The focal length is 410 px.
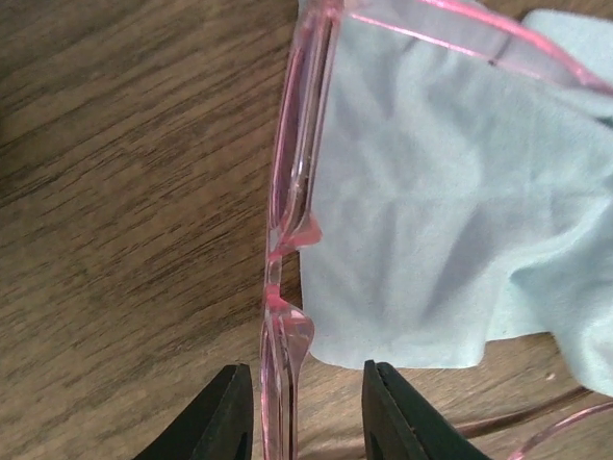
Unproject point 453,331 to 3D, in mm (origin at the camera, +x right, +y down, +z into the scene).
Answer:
(46, 32, 127)

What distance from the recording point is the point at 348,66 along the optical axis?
0.121 meters

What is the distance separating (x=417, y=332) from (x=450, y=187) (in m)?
0.046

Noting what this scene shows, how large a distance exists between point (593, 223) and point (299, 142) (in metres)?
0.094

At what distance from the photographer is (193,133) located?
12.2 centimetres

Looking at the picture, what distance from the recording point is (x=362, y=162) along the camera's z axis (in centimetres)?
12.3

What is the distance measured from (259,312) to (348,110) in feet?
0.220

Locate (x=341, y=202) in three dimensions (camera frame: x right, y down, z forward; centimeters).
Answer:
(1.1, -0.8, 12.4)

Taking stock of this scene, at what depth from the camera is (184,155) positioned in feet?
0.402

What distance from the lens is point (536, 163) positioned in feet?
0.406

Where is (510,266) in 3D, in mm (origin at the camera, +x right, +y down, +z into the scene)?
(63, 11, 125)

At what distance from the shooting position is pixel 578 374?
12.4 cm

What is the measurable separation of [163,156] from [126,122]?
1.5cm

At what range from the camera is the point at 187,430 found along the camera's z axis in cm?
6.1

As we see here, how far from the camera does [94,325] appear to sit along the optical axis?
126 mm

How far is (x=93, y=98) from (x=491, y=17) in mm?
120

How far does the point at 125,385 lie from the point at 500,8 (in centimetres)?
16.2

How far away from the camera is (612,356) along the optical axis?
0.394ft
